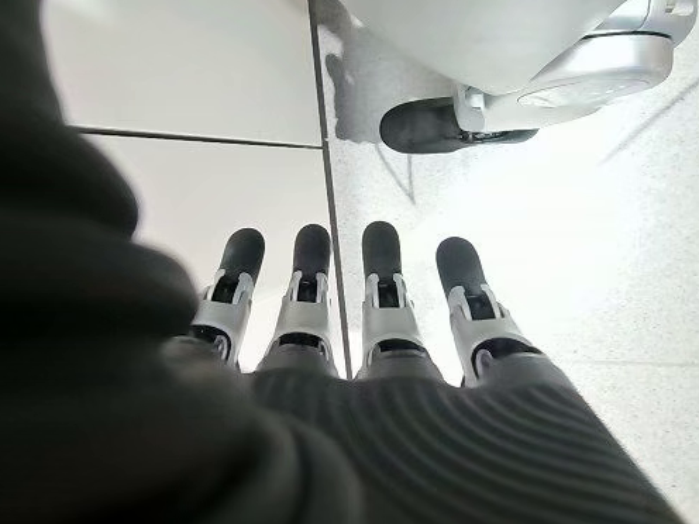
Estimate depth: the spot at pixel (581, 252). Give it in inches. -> 20.4 inches
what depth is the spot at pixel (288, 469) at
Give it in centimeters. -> 5.4 centimeters
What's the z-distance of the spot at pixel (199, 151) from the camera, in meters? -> 0.266 meters
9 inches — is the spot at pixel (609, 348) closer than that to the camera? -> nope
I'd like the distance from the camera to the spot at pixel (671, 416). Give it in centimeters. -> 53.2 centimeters
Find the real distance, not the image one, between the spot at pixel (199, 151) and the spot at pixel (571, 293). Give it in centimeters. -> 46.1 centimeters
